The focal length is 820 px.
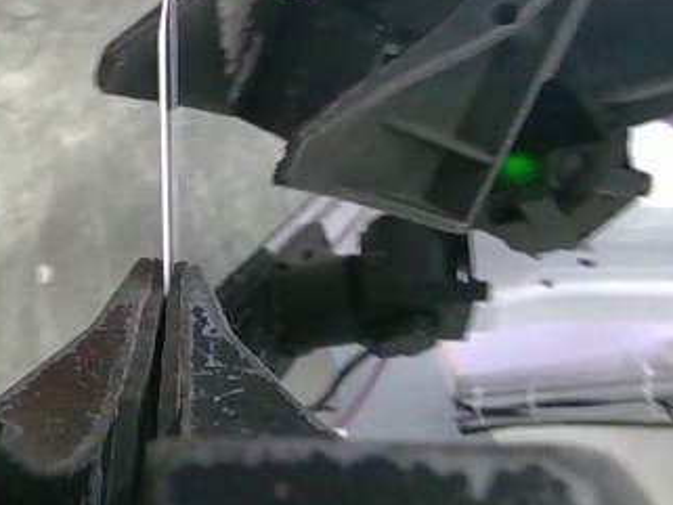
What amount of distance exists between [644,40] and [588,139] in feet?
0.199

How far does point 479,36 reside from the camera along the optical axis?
22.6 centimetres

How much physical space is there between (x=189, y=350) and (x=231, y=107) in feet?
0.644

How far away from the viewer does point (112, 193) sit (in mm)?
470

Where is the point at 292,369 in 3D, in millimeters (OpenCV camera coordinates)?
(-33, 84, 602)

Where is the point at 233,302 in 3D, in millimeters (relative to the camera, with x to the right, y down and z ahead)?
(-70, 34, 559)

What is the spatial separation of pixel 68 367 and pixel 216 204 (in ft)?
1.577

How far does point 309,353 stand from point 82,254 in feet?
0.694

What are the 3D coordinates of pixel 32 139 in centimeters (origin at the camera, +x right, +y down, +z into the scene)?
(-16.2, -6.0, 41.8)

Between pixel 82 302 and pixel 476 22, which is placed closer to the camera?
pixel 476 22

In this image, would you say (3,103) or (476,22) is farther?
(3,103)

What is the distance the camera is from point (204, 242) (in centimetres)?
54.7

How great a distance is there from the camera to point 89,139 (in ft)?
1.511

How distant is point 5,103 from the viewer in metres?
0.405

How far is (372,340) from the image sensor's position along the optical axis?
1.785 feet

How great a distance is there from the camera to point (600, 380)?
0.853 meters

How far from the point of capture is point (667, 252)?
506mm

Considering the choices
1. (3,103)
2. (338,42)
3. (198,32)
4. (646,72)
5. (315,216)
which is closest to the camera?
(198,32)

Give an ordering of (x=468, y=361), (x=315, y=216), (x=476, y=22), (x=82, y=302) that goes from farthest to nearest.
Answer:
(x=468, y=361)
(x=315, y=216)
(x=82, y=302)
(x=476, y=22)

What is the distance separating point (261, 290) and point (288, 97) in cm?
30.4

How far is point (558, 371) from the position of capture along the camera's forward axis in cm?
87.2

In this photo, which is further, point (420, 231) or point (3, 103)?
point (420, 231)

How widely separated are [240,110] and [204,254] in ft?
0.857
